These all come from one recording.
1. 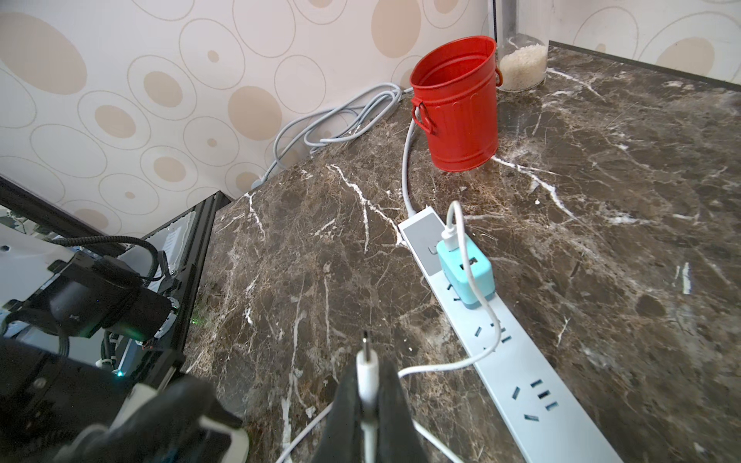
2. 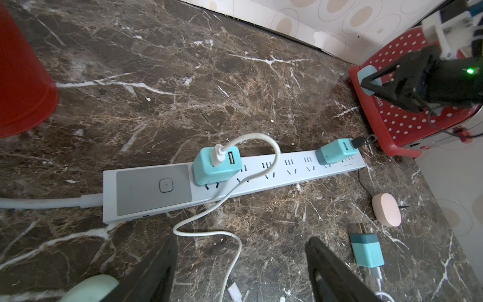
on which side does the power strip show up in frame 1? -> right
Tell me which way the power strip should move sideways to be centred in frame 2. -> right
